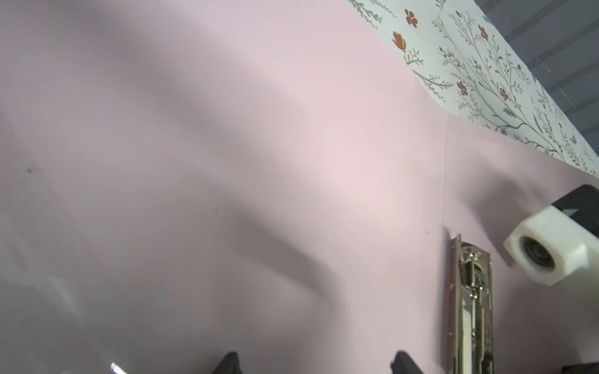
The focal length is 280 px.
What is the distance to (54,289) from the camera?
82 millimetres

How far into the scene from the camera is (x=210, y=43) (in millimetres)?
133

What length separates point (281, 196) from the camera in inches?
4.94

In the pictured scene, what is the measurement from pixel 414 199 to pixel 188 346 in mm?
136

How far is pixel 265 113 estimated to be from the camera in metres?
0.135

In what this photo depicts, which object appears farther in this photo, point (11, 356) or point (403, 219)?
point (403, 219)

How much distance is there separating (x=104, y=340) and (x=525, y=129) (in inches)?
15.62

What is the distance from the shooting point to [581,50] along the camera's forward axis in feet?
1.250

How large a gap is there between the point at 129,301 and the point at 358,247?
0.095m

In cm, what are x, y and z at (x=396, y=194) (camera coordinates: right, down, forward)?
(5.6, 0.5, 15.9)

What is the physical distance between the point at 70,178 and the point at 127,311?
4.3 cm

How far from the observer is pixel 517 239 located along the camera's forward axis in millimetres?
155

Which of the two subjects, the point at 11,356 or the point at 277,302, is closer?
the point at 11,356

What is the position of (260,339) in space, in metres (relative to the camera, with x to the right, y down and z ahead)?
(-0.014, 0.053, 0.103)

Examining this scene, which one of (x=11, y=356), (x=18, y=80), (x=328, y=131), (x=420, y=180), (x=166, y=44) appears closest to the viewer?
(x=11, y=356)

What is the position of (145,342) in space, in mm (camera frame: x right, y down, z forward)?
(-48, 45, 87)

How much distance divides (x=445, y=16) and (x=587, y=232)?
0.776ft

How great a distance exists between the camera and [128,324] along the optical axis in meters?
0.087

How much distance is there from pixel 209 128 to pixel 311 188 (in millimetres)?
51

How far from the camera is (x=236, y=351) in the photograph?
97mm

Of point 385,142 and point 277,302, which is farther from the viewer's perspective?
point 385,142

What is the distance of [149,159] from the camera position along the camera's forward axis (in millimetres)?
105

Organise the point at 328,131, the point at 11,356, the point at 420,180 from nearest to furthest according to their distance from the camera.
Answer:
the point at 11,356, the point at 328,131, the point at 420,180
